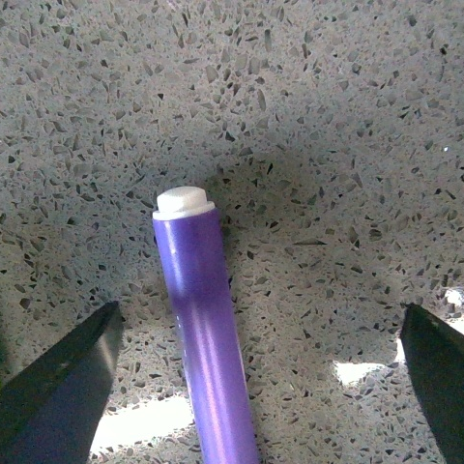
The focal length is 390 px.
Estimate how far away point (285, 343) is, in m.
0.106
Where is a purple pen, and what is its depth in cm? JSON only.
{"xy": [188, 237], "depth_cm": 8.8}
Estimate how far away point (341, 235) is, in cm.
10.1
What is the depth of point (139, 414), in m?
0.109
